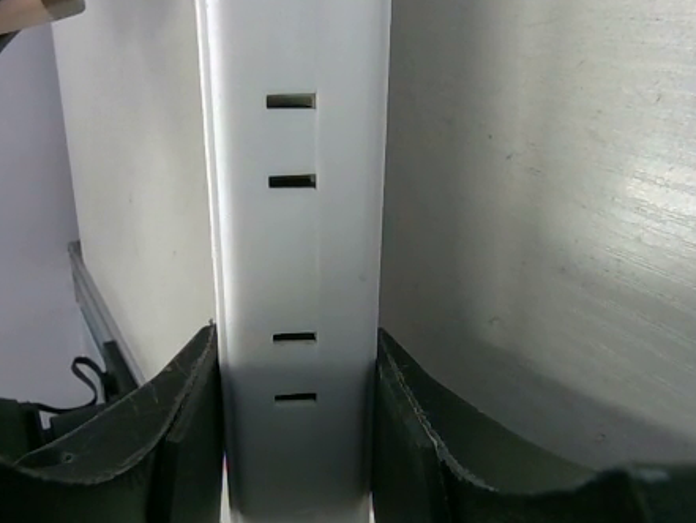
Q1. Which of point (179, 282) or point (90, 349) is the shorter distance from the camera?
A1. That's point (179, 282).

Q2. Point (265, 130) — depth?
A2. 10.1 centimetres or so.

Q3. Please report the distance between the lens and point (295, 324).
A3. Roughly 11.3 centimetres.

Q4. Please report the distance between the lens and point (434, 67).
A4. 13.3 centimetres or so.

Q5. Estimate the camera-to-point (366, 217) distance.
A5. Roughly 10.9 centimetres from the viewpoint.

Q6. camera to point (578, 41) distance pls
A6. Roughly 10.3 centimetres.

